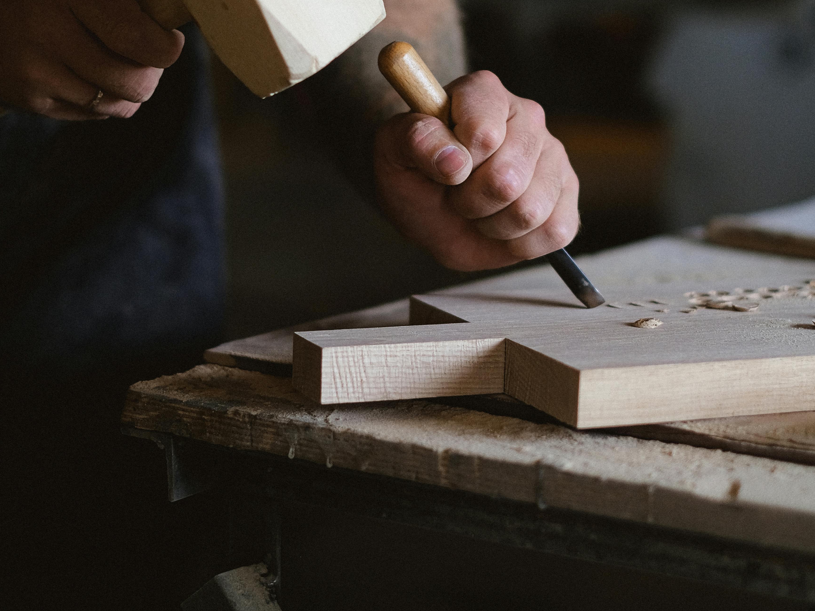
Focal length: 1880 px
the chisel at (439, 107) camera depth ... 1.10 metres
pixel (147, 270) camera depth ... 1.49 metres
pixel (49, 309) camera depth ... 1.43 metres
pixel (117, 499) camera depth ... 1.49 metres
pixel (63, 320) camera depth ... 1.44 metres
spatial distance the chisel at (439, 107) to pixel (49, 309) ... 0.46 metres
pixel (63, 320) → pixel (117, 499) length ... 0.16 metres
